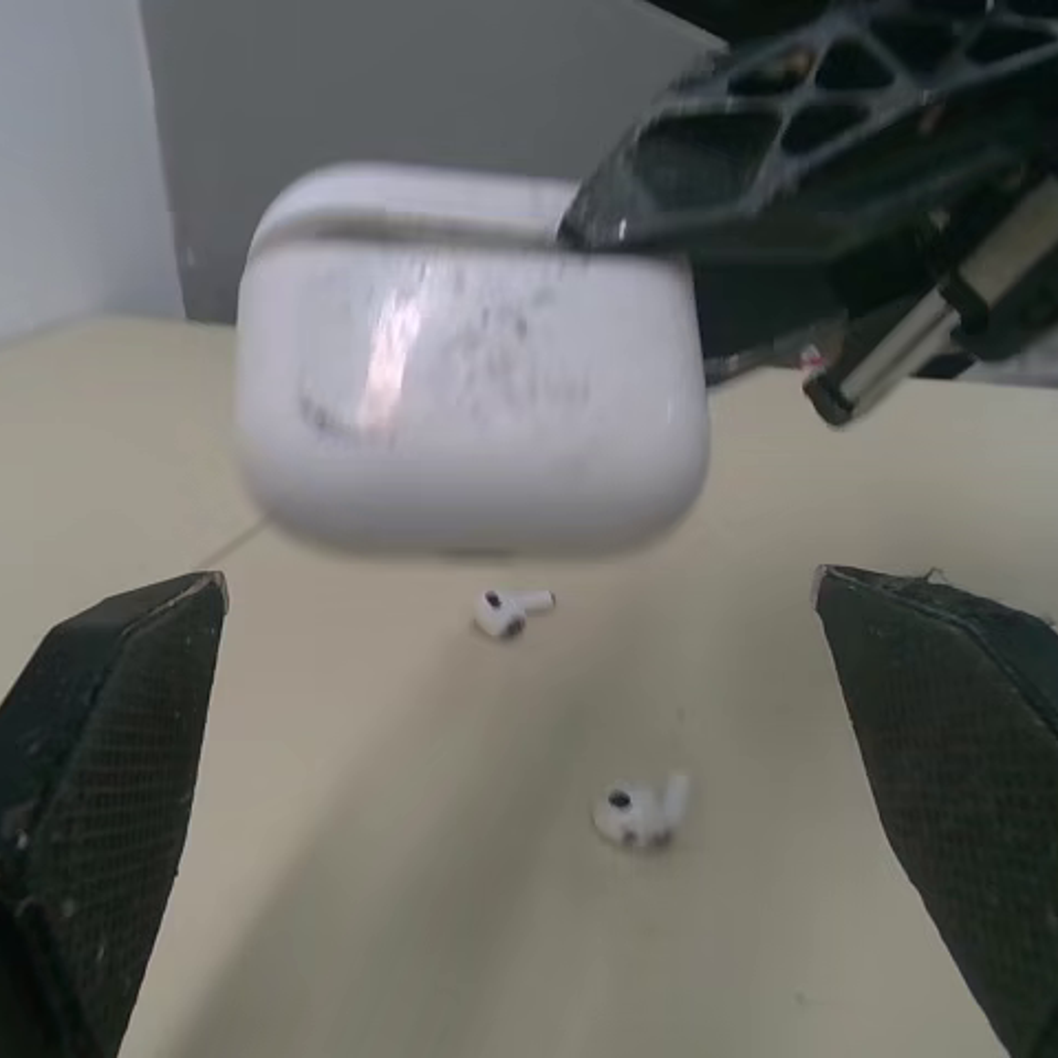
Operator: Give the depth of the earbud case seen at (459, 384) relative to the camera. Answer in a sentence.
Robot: The earbud case seen at (459, 384) appears at a camera distance of 0.083 m.
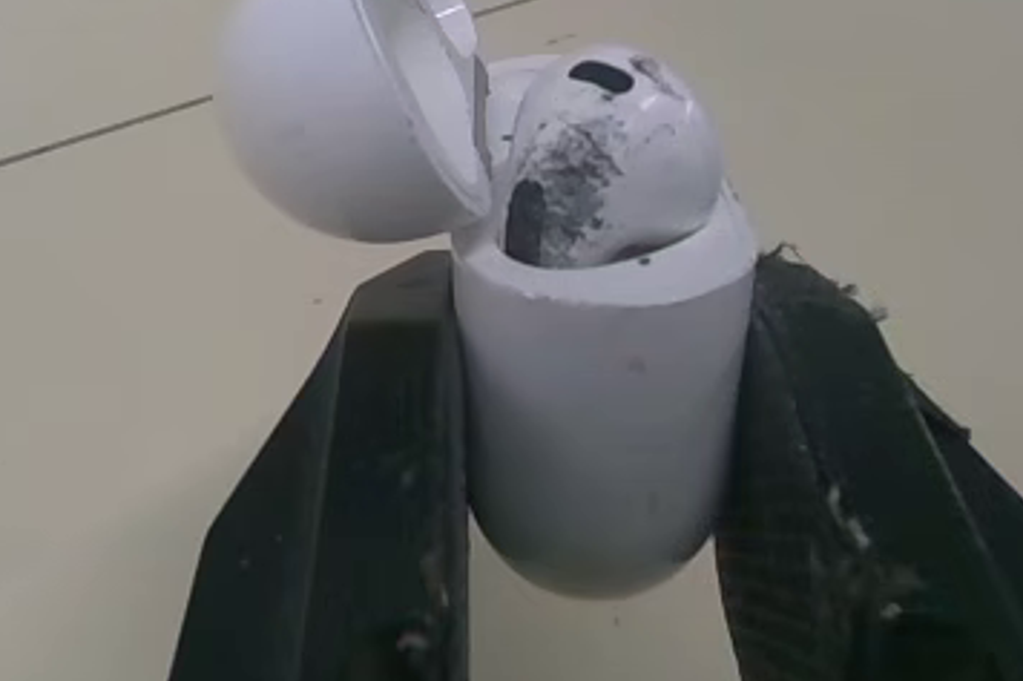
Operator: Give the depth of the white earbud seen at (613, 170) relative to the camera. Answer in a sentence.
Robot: The white earbud seen at (613, 170) appears at a camera distance of 0.070 m.
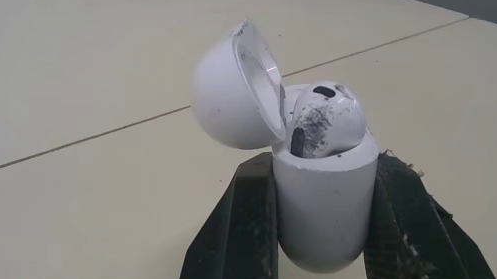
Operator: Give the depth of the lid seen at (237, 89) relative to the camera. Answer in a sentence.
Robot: The lid seen at (237, 89) appears at a camera distance of 0.066 m.
